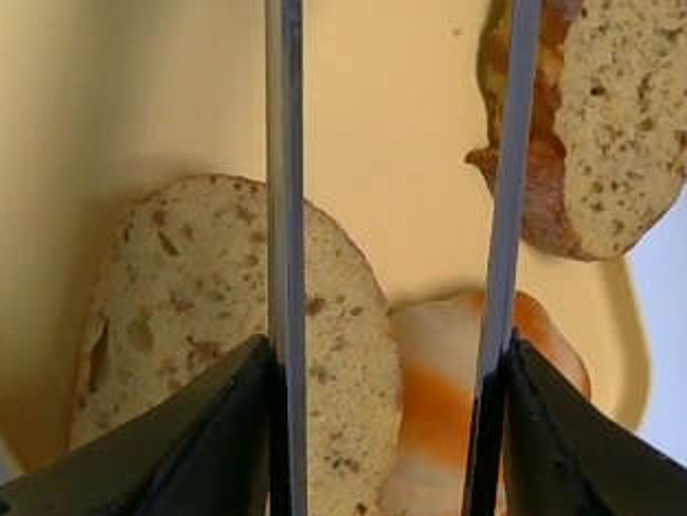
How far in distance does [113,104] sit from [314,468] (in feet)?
0.342

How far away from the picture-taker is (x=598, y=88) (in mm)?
279

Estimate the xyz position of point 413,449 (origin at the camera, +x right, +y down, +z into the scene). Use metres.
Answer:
(0.019, 0.051, 0.230)

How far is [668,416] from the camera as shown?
0.385 metres

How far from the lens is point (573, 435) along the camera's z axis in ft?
0.314

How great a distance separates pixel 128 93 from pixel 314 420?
95 millimetres

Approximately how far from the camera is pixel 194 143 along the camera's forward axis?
0.772 ft

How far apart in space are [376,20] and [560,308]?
13.4 cm

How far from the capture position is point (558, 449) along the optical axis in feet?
0.304

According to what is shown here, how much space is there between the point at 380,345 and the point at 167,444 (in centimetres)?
12.7

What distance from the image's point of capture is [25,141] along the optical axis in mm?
211

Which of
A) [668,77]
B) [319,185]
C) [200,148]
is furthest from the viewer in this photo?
[668,77]

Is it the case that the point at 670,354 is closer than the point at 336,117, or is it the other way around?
the point at 336,117

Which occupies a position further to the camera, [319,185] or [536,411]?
[319,185]

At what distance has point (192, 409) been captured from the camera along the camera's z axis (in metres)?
0.108

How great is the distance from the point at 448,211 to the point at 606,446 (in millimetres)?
199

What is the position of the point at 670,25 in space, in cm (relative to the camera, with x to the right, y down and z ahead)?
(11.0, -7.8, 27.9)

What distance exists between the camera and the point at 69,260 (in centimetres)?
22.0

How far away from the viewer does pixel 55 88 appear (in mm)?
214

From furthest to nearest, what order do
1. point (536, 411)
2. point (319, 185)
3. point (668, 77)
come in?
point (668, 77) → point (319, 185) → point (536, 411)

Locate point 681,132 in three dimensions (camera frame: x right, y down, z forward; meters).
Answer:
(0.118, -0.044, 0.291)

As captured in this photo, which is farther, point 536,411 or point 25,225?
point 25,225
